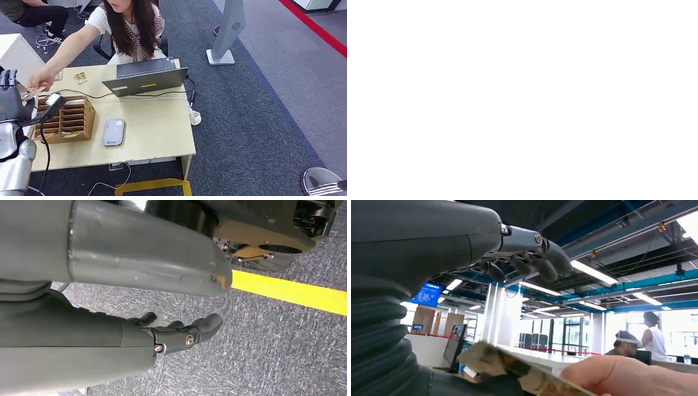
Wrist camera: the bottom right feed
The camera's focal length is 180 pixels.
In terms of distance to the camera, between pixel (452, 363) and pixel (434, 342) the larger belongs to pixel (434, 342).
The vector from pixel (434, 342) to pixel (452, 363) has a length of 1.1 feet.
